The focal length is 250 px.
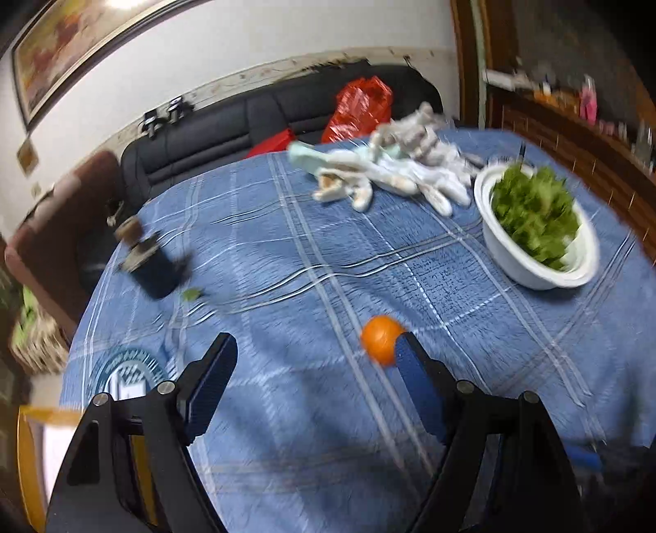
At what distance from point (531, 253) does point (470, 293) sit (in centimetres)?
6.4

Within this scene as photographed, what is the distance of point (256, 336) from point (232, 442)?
0.288ft

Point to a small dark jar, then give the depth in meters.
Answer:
[151,262], 0.232 meters

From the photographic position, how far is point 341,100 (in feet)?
2.695

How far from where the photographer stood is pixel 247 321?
20.7 cm

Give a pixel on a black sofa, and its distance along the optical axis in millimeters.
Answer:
(253, 123), 1044 millimeters

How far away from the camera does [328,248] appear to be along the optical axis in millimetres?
249

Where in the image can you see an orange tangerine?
(379,338)

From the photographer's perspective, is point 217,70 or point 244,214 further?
point 217,70

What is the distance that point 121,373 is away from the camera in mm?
187

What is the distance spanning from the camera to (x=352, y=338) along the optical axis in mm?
181

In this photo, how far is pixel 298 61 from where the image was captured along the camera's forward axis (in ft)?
3.455

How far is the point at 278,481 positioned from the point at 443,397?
0.414ft

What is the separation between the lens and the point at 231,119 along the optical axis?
3.374ft

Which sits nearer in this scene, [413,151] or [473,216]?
[473,216]

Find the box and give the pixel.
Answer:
(45, 417)

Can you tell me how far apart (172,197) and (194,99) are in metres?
1.156

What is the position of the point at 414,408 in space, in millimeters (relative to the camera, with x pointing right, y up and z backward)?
(64, -90, -137)

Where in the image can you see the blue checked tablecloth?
(287, 262)

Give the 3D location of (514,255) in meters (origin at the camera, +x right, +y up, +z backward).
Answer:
(0.143, 0.010, -0.139)

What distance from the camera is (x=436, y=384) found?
0.073 meters

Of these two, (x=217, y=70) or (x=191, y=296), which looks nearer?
(x=191, y=296)
